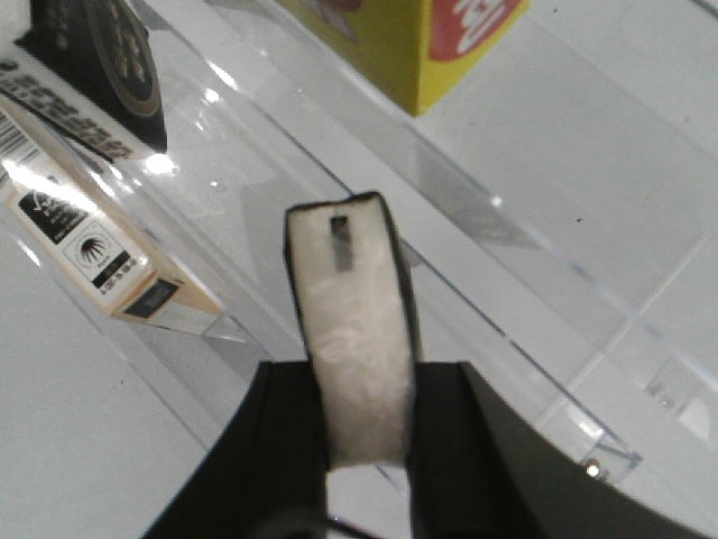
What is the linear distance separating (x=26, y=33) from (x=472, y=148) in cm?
19.9

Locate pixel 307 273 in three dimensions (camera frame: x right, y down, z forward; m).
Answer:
(-0.009, 0.003, 0.101)

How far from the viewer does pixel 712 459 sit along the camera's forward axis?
242 millimetres

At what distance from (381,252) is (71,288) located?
0.742 feet

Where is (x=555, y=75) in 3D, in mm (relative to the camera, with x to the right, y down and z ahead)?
(103, -93, 286)

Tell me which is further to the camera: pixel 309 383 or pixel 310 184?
pixel 310 184

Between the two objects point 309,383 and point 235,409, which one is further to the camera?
point 235,409

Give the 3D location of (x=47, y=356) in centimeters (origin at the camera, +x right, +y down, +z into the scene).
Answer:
(-14.8, 4.8, 26.8)

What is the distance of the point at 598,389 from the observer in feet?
0.821

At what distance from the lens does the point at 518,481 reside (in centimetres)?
7.4

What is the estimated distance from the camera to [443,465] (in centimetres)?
8.3

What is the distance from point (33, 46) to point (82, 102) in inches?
1.03

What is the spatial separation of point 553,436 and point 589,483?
0.185m

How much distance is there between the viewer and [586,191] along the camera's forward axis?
0.270m

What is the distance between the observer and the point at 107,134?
18.4cm

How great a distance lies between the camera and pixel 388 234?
0.103 m

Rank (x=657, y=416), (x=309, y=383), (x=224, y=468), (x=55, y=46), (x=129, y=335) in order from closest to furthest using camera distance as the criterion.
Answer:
(x=224, y=468)
(x=309, y=383)
(x=55, y=46)
(x=657, y=416)
(x=129, y=335)

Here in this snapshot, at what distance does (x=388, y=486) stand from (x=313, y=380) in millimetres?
166

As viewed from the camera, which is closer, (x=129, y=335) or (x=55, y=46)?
(x=55, y=46)

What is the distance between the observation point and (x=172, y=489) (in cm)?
25.3

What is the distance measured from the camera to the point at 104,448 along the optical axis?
0.258 m

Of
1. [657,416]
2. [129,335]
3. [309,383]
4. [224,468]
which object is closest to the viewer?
[224,468]

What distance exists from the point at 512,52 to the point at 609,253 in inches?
4.53
